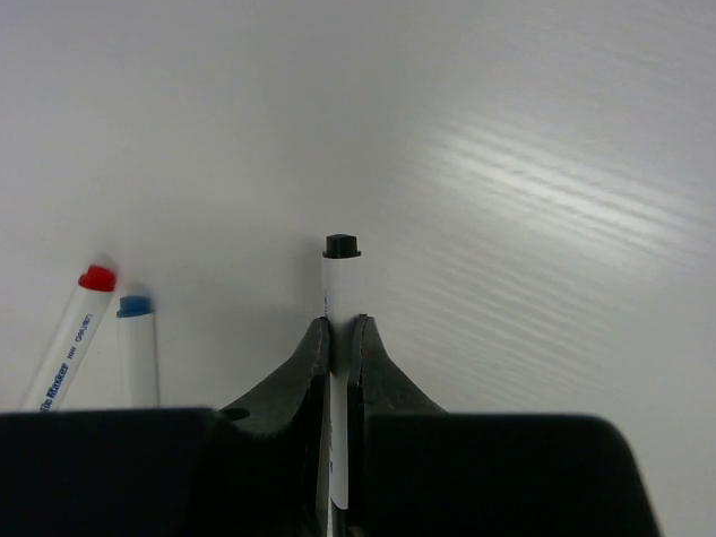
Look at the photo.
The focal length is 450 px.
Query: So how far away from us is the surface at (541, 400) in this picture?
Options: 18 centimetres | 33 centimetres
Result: 18 centimetres
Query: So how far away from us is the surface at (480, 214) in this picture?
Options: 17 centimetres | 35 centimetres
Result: 17 centimetres
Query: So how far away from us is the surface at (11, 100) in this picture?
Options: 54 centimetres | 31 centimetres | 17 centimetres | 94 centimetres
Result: 17 centimetres
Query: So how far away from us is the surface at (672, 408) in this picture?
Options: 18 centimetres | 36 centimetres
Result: 18 centimetres
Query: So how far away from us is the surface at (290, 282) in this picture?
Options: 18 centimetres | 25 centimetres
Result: 18 centimetres
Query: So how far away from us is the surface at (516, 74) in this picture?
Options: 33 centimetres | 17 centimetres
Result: 17 centimetres
